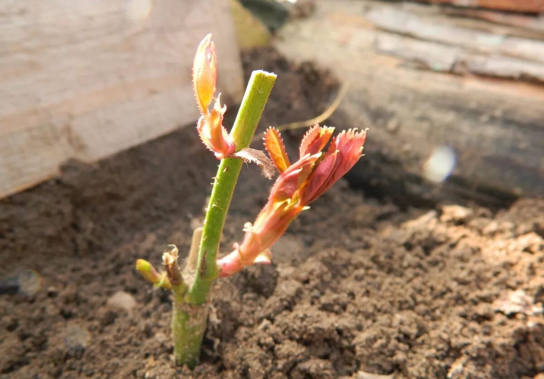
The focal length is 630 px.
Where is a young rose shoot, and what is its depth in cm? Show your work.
Position in the image: (266, 221)
Edge pixels: (177, 362), (274, 75)
Size in the image = sqrt((274 - 177)**2 + (362 - 75)**2) = 303 px
Physical size ~ 8.4 cm
Distance = focal length * physical size / size in the image = 630 * 8.4 / 303 = 17.5 cm
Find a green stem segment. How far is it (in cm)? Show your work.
Position in the image: (213, 227)
Edge pixels: (178, 364), (261, 70)
Size in the image = sqrt((261 - 178)**2 + (364 - 70)**2) = 305 px
Physical size ~ 8.9 cm
Distance = focal length * physical size / size in the image = 630 * 8.9 / 305 = 18.4 cm
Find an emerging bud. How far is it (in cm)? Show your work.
Position in the image: (293, 188)
Edge pixels: (224, 275), (349, 130)
Size in the image = sqrt((349 - 224)**2 + (275 - 130)**2) = 191 px
Physical size ~ 5.2 cm
Distance = focal length * physical size / size in the image = 630 * 5.2 / 191 = 17.2 cm
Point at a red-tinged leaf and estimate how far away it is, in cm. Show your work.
Position in the image: (205, 73)
Edge pixels: (203, 114), (207, 34)
Size in the image = sqrt((207 - 203)**2 + (114 - 34)**2) = 80 px
Physical size ~ 2.0 cm
Distance = focal length * physical size / size in the image = 630 * 2.0 / 80 = 15.8 cm
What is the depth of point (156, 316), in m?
0.231
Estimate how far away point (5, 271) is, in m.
0.245
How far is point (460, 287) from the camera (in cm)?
24.3
